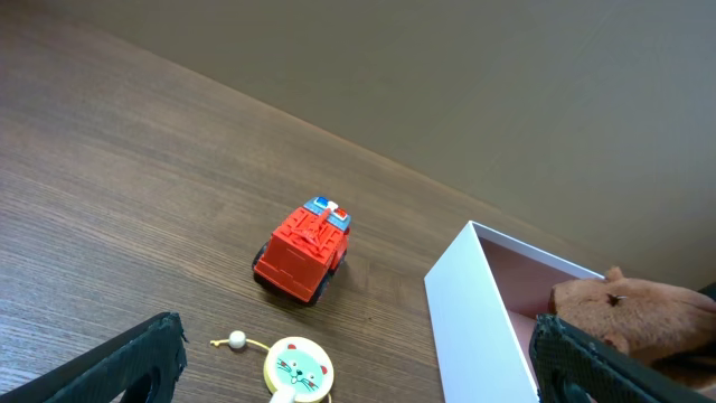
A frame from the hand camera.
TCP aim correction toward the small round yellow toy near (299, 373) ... left: 4.1cm / down: 14.6cm
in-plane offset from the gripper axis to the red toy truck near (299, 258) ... left: 4.4cm / down: 8.4cm
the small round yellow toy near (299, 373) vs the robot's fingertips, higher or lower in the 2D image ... lower
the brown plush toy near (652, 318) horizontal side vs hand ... right
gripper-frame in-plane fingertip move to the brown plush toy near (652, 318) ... right: 19.6cm / down: 10.2cm
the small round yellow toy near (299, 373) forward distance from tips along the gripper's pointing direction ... 10.3cm
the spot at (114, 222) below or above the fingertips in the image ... above
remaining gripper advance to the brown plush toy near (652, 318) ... 11.0cm
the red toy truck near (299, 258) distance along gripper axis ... 15.3cm
